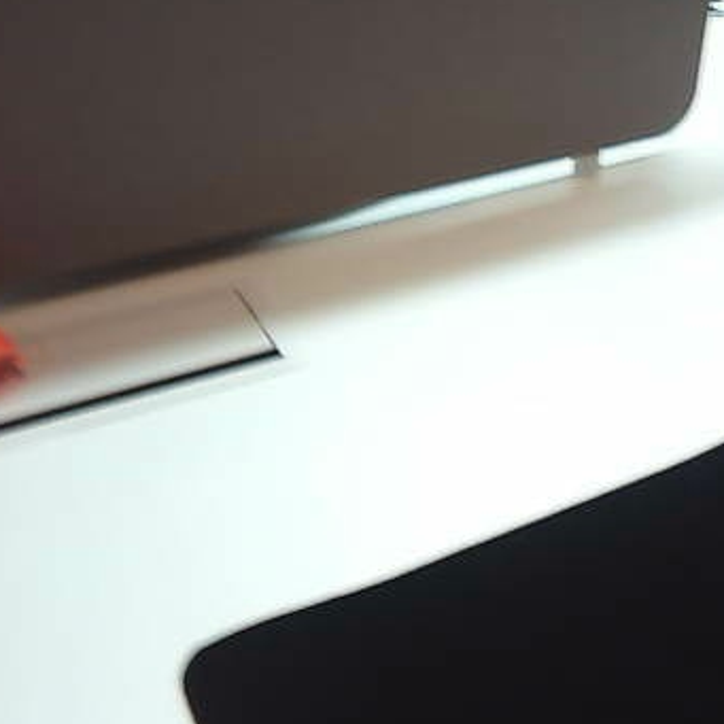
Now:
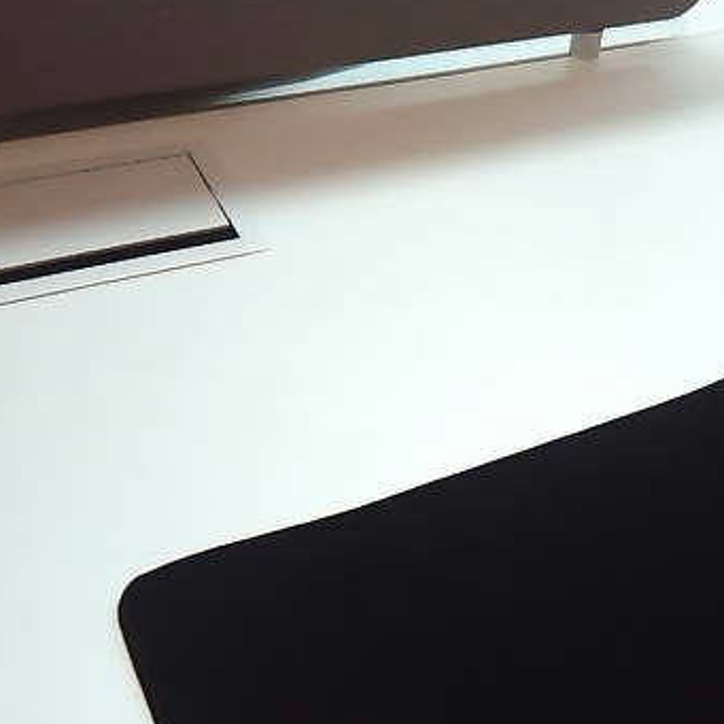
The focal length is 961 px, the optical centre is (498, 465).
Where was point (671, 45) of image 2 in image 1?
[668, 158]
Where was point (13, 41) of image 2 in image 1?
[84, 207]
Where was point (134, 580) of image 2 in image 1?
[201, 651]
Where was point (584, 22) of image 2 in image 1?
[580, 146]
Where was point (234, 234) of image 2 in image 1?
[277, 354]
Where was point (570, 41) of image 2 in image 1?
[571, 164]
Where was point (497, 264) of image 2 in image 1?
[511, 359]
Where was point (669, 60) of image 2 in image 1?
[666, 171]
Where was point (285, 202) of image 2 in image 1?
[321, 322]
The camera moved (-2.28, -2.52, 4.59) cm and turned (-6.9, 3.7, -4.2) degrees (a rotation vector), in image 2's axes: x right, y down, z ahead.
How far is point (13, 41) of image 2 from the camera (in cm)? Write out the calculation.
In image 1: (84, 207)
Lens distortion: small
With the camera's turn undone = (84, 207) rotated by (6.9, -3.7, 4.2) degrees = (14, 33)
Shift in y = 33 − 41 = -8 px, too small to triangulate
Depth by eye ≈ 53.1 cm
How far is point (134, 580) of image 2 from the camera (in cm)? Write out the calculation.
In image 1: (201, 651)
Lens distortion: small
With the camera's turn undone = (201, 651) rotated by (6.9, -3.7, 4.2) degrees = (128, 511)
Shift in y = 511 − 580 = -69 px
Pixels from centre = 511 − 465 = 46 px
Depth = (focal length × move down − pixels from centre × move ahead) ÷ shift = (961 × (-2.52) − 46 × 4.59) ÷ (-69) = (-2421.72 − 211.14) ÷ (-69) = -2632.86 ÷ (-69) = 38.2 cm
